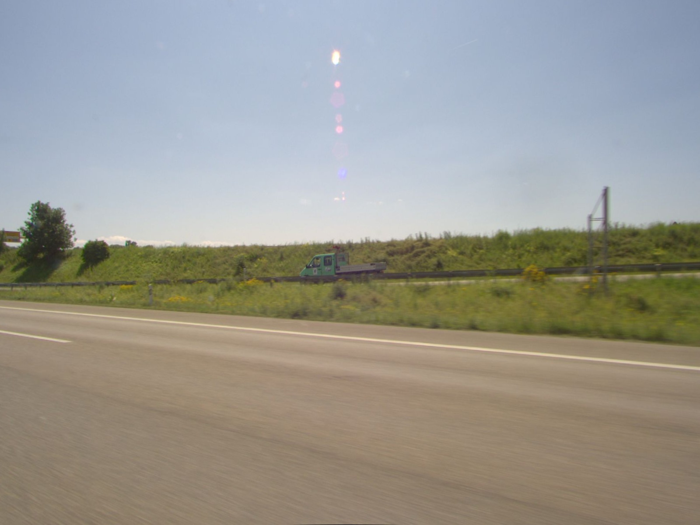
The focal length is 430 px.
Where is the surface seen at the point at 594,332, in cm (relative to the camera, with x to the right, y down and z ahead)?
(607, 167, 1073)

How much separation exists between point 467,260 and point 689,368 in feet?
86.0

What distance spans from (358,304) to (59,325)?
10277 millimetres

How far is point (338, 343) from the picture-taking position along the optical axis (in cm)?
961

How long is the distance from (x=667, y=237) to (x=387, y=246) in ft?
65.0

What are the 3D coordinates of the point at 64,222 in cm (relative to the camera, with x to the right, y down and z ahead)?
(-4011, -539, 5986)

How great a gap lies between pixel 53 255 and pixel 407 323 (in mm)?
65834

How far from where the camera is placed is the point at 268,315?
51.7ft

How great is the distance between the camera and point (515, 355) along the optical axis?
8.16 m

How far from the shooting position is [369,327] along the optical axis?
12.4m

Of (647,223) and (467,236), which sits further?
(467,236)

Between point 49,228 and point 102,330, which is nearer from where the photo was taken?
point 102,330

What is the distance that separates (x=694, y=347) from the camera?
9.34m

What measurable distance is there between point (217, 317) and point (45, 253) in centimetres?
6266

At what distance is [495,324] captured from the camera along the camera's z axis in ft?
39.1

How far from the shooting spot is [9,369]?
662 cm

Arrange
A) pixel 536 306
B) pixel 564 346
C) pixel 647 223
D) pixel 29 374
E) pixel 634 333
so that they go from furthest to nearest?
pixel 647 223, pixel 536 306, pixel 634 333, pixel 564 346, pixel 29 374

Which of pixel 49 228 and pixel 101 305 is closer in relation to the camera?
pixel 101 305

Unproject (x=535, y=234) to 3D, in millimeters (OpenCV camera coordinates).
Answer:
(14119, -2057, 32956)

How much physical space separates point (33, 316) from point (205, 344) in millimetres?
10431

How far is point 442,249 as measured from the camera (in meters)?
34.8

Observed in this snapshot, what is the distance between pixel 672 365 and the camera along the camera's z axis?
737cm

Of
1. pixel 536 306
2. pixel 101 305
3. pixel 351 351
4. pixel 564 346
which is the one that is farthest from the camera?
pixel 101 305
